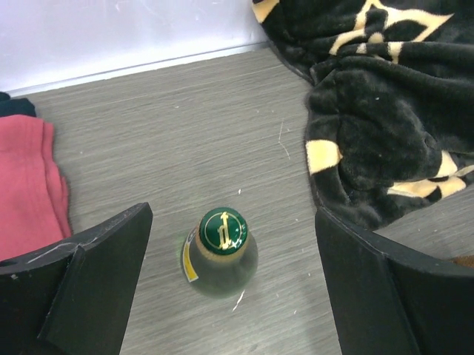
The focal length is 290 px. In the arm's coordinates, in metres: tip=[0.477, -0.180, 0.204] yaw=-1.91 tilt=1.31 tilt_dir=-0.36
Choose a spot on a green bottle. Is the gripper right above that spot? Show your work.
Green bottle: at (219, 254)
Spot straight below the gripper: (232, 211)
Error right in the picture ~ -0.006 m
Error up in the picture ~ -0.021 m
Picture right, in the arm's axes = (cos(yaw), sin(yaw)) = (cos(-1.91), sin(-1.91)) = (-0.333, -0.943)
Picture up, in the arm's axes = (-sin(yaw), cos(yaw)) = (0.943, -0.333)
Move = error right * picture right + error up * picture up = -0.006 * (-0.333, -0.943) + (-0.021) * (0.943, -0.333) = (-0.018, 0.013) m
Goal = tip + move = (0.477, -0.180) + (-0.018, 0.013) = (0.459, -0.167) m
Length of the move = sqrt((-0.018)**2 + 0.013**2) = 0.022 m
Lined up (within 0.02 m)? 0.022 >= 0.02, so no
